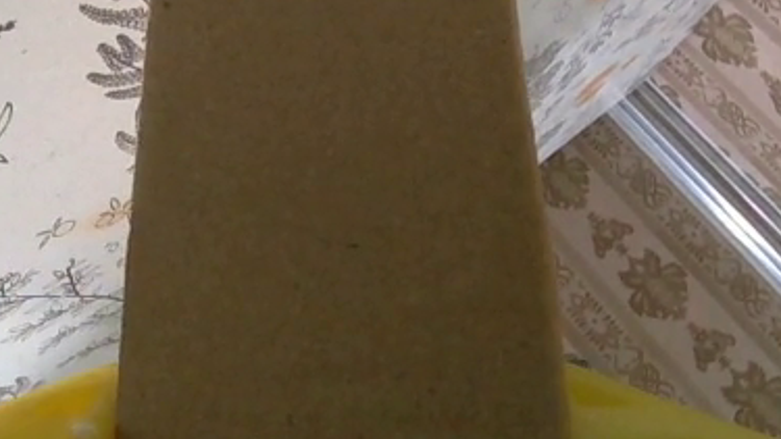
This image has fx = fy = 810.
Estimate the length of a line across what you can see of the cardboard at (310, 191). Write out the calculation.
Real size ≈ 4.0 cm
Edges: (136, 192), (538, 190)
Size in pixels = sqrt((538 - 136)^2 + (192 - 190)^2) = 402 px
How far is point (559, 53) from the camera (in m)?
0.39
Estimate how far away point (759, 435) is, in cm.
7.1
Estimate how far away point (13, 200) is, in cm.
15.3
